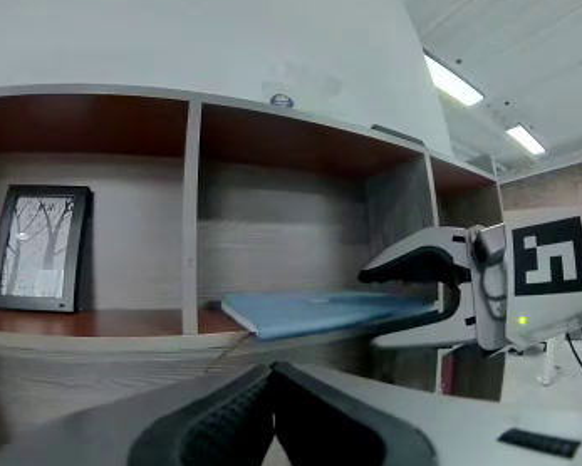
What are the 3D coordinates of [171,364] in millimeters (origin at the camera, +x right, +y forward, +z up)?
(-148, 278, -168)

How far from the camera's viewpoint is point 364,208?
444 mm

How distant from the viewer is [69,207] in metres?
0.239

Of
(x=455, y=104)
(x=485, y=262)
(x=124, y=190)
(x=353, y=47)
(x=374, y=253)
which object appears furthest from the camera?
(x=455, y=104)

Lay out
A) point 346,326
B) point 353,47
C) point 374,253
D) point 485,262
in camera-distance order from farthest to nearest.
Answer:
1. point 353,47
2. point 374,253
3. point 346,326
4. point 485,262

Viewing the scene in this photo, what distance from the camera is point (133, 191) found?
11.38 inches

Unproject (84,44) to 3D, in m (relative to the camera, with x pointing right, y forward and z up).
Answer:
(-0.316, 0.270, 0.302)

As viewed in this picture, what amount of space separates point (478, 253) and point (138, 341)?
27.3 cm

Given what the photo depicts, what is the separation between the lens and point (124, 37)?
299mm

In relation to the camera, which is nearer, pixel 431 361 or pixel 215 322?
pixel 215 322

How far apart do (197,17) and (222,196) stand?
347mm

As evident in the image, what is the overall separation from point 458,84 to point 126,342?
8.168 ft

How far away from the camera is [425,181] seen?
33.5 cm

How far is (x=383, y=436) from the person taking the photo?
54 millimetres

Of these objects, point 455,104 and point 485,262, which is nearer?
point 485,262

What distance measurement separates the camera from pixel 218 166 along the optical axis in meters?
0.342

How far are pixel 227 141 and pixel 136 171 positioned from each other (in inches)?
5.10

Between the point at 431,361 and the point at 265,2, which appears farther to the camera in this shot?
the point at 265,2

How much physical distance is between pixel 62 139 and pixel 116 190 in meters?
0.092

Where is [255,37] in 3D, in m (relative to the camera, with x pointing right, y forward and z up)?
(-0.058, 0.402, 0.364)

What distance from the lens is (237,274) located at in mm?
335

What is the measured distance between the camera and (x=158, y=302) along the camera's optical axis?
286 millimetres

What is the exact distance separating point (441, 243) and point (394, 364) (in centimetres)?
24.6
